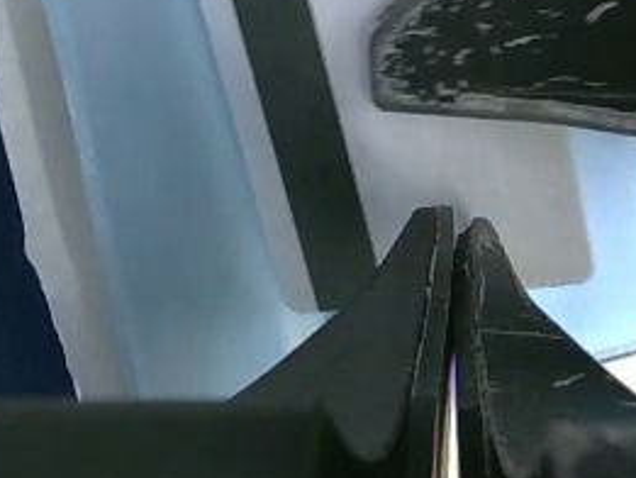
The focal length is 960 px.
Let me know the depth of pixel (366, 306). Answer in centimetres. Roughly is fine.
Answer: 11 cm
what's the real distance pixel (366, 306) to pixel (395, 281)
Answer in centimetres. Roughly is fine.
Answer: 1 cm
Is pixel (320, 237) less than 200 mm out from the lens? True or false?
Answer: True
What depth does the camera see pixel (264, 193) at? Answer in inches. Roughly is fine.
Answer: 6 in
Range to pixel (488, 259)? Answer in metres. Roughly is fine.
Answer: 0.12 m
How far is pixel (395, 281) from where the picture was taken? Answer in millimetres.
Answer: 114 mm
